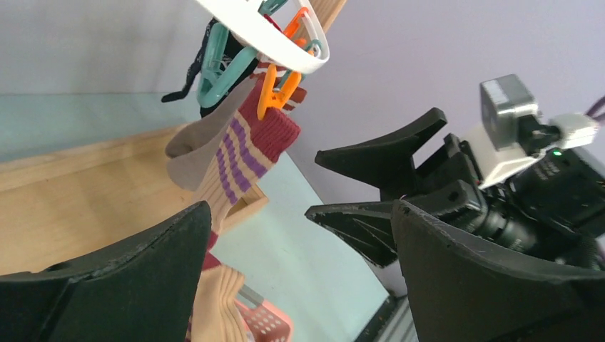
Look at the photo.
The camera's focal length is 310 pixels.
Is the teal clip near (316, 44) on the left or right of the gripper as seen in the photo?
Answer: Right!
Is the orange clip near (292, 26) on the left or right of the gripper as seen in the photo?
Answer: Left!
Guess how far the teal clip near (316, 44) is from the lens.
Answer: About 319 mm from the camera.
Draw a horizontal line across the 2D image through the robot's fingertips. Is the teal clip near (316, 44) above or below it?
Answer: The teal clip near (316, 44) appears above the robot's fingertips in the 2D image.
